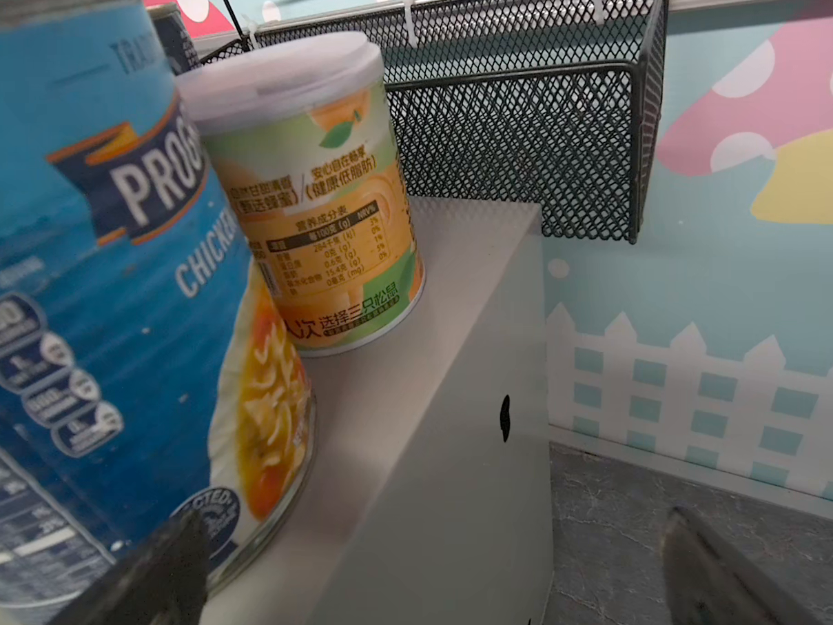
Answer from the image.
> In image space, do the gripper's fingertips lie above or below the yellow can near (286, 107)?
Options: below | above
below
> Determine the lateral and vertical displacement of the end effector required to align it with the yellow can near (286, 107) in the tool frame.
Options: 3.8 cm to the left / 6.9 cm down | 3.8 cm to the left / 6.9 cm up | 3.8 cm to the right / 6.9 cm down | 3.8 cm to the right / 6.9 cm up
3.8 cm to the left / 6.9 cm up
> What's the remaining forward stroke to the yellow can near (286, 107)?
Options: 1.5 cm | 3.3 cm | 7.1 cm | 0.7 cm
7.1 cm
